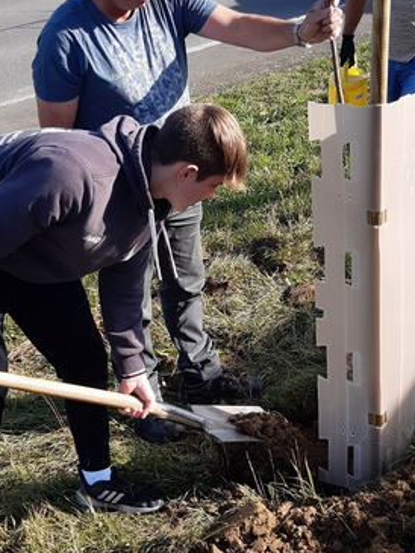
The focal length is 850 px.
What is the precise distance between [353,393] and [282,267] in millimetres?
1657

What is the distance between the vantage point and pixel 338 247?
253cm

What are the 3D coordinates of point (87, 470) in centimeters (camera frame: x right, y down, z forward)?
(-41, 65, 296)

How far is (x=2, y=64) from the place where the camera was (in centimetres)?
959

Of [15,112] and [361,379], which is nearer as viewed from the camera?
[361,379]

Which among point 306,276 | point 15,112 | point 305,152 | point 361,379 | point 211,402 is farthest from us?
point 15,112

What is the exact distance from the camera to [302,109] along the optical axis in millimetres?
6565

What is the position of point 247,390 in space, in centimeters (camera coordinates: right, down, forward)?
(17, 46, 349)

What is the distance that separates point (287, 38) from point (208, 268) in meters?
1.61

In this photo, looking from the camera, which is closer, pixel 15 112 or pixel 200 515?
pixel 200 515

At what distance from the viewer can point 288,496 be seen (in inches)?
113

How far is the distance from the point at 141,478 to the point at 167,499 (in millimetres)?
150

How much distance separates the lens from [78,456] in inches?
123

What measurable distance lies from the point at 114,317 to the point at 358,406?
831 millimetres

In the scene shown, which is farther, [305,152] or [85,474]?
[305,152]

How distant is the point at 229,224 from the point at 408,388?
7.08ft

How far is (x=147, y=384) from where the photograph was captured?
2.80 meters

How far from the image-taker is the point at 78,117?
2.91m

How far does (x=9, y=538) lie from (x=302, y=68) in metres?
6.04

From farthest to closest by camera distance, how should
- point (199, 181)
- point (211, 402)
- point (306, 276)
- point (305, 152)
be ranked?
point (305, 152) > point (306, 276) > point (211, 402) > point (199, 181)

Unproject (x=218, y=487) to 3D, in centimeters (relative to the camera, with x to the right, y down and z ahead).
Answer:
(4, 73, 303)

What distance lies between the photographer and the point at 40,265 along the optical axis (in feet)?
7.88

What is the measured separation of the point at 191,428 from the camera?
3156 millimetres
